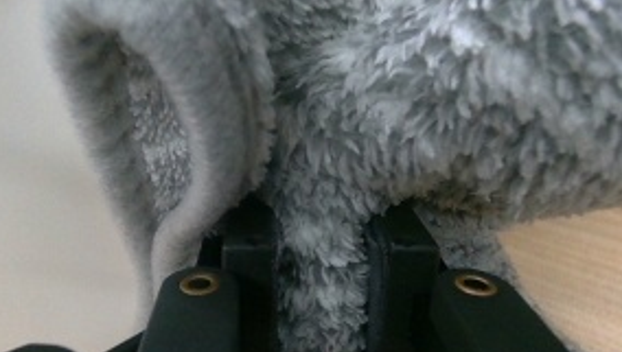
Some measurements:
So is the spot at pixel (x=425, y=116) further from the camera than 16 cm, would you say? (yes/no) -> No
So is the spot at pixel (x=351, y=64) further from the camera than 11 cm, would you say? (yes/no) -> No
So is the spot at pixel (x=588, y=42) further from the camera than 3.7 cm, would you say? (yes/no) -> Yes
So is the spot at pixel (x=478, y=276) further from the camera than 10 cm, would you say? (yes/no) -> No
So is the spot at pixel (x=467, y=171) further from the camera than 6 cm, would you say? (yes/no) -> Yes
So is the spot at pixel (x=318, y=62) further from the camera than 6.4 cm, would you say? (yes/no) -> Yes
